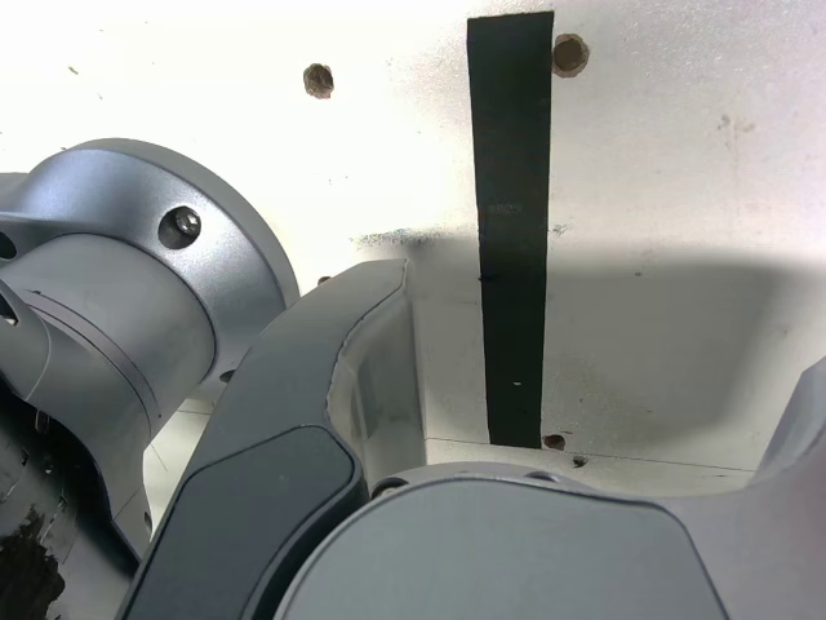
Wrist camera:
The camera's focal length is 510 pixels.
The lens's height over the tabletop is 13.7 cm.
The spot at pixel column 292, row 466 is 9.8 cm above the tabletop.
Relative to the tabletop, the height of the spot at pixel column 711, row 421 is 0.0 cm.
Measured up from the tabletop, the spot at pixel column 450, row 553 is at 10.8 cm.
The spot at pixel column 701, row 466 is 0.0 cm above the tabletop.
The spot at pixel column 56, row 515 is 9.0 cm above the tabletop.
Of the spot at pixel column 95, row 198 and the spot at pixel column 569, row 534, the spot at pixel column 95, row 198 is lower.
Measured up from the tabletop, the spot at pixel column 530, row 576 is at 10.9 cm.
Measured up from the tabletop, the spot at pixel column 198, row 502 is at 10.5 cm.
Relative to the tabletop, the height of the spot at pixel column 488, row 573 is 11.0 cm.
